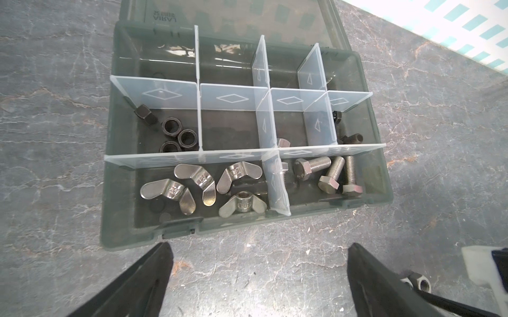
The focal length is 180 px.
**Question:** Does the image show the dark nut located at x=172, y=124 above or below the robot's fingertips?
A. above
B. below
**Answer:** A.

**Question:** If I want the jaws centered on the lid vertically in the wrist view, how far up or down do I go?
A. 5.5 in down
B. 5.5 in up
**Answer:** B.

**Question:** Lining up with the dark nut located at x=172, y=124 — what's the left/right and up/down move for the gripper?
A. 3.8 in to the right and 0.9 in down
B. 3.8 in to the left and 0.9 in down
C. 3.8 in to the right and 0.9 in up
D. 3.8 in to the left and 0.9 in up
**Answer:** D.

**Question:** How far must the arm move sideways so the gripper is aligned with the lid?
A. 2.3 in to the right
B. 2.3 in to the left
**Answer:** A.

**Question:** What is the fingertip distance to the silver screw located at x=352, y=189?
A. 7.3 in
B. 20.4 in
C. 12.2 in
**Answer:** A.

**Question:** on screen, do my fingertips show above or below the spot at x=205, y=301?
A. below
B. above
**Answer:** B.

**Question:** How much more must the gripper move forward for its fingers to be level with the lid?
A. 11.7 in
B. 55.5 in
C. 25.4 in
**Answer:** A.

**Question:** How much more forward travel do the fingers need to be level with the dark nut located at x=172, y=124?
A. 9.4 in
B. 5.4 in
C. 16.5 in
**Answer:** B.

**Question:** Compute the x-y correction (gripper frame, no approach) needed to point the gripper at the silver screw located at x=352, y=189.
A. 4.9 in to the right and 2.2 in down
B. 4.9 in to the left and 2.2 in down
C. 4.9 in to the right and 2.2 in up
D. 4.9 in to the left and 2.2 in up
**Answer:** A.

